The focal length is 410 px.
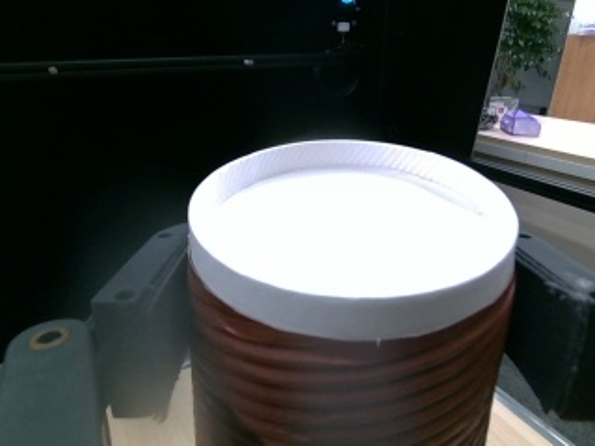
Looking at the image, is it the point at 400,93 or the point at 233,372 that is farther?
the point at 400,93

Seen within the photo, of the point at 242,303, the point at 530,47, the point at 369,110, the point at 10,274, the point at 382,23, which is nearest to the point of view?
the point at 242,303

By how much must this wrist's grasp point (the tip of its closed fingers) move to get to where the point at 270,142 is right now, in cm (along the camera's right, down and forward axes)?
(-10.1, -28.2, 126.5)

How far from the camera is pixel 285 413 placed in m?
0.067

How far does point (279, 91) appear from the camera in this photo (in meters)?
1.323

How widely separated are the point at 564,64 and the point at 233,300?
4615 millimetres

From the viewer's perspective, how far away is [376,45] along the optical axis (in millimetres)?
1344

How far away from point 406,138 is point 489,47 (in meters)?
0.373

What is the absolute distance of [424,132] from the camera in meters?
1.338

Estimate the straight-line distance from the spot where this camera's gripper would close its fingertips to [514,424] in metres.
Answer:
0.521

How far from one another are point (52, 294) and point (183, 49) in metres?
0.827

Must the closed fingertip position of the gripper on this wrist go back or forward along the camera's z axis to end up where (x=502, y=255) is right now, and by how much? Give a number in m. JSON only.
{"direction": "back", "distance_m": 0.044}

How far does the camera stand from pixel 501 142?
144.8 cm

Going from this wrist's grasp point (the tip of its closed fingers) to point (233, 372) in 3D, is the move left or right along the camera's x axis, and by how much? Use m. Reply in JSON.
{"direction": "left", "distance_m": 0.021}

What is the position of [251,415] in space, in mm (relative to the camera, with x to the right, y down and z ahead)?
(-8, 33, 70)

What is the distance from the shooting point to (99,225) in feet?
3.970

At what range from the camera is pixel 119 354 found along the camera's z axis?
0.224 feet

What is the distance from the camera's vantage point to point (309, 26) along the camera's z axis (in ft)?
4.280

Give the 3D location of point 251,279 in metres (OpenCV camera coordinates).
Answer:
(-0.007, 0.009, 0.063)

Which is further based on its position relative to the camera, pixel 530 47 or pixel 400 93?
pixel 530 47

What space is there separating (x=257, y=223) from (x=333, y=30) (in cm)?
143.8

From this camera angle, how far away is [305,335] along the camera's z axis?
6.2 centimetres

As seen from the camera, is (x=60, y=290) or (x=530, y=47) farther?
(x=530, y=47)

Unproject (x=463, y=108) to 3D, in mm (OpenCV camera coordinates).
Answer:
(511, -351, 1227)

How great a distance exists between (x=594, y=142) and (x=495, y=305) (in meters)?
1.704

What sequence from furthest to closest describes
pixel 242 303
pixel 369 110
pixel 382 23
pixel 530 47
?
pixel 530 47, pixel 369 110, pixel 382 23, pixel 242 303

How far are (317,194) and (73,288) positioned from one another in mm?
1367
